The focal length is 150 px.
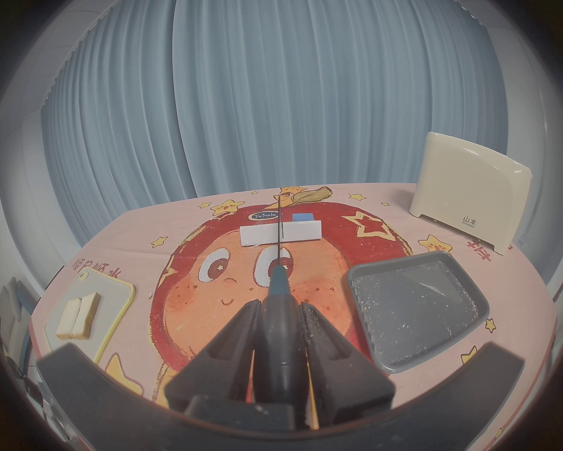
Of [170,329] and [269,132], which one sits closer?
[170,329]

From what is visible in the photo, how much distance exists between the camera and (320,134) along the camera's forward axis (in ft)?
2.508

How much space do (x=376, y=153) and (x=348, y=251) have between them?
0.945 meters

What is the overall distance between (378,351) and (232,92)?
109.5 cm

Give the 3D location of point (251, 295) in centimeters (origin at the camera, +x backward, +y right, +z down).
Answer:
(-15.0, -3.2, 7.4)

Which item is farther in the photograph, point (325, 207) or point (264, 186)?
point (264, 186)

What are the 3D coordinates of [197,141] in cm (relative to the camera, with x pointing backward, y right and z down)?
(-76.8, -50.1, -49.8)

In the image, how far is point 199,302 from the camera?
0.144 metres

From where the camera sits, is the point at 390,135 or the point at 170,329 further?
the point at 390,135

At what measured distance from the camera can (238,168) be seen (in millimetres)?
902

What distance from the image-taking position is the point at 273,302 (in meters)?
0.072

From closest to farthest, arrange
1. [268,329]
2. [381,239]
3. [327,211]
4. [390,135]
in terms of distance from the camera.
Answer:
[268,329] < [381,239] < [327,211] < [390,135]

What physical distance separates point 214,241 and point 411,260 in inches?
11.03

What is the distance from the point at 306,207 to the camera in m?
0.310

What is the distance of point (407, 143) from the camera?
2.409ft

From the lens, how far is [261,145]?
31.83 inches

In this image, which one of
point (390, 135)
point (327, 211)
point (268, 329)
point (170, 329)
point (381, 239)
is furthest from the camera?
point (390, 135)

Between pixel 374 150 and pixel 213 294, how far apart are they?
108.0 centimetres

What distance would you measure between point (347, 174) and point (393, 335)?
962mm

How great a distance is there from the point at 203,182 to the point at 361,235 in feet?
3.158

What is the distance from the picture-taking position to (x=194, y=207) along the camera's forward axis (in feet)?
1.241

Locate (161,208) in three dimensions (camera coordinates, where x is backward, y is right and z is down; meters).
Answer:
(-0.419, -0.397, -0.058)

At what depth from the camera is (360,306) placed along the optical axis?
0.114 metres
